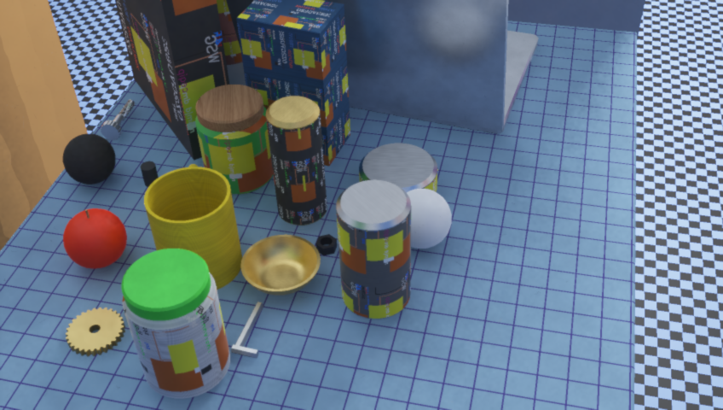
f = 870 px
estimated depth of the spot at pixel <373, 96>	1046 mm
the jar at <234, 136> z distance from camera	902 mm
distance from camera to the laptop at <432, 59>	961 mm
